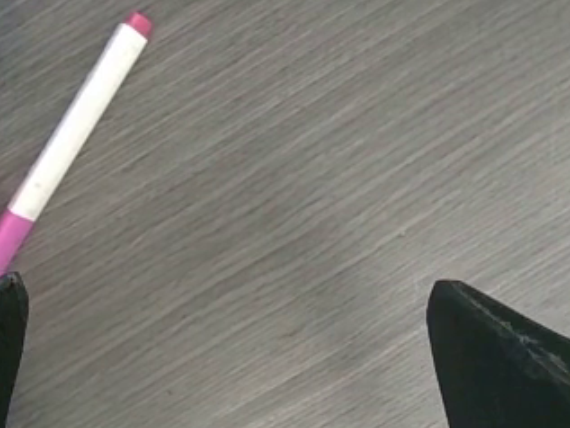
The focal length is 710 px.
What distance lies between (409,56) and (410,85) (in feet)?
0.04

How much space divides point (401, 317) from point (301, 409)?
52 mm

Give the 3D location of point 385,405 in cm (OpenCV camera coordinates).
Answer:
(3.8, 7.2, 27.0)

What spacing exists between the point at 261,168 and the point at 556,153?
0.11 metres

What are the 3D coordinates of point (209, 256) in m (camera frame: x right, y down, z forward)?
(-0.030, 0.016, 0.276)

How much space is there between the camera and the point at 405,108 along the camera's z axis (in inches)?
10.90

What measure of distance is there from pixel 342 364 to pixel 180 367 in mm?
63

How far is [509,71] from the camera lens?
0.906ft

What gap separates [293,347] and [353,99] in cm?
9.9

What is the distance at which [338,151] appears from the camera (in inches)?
10.89

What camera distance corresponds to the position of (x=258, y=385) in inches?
10.73

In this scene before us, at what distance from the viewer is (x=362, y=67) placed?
0.913 feet

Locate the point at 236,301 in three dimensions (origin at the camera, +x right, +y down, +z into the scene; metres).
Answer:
(-0.019, 0.034, 0.275)

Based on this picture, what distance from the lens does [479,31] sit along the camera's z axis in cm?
27.7

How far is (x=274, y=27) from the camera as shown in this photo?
11.04 inches

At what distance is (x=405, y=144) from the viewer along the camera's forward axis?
276 millimetres

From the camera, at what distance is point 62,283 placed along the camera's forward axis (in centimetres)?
27.7

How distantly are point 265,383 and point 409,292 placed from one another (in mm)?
65
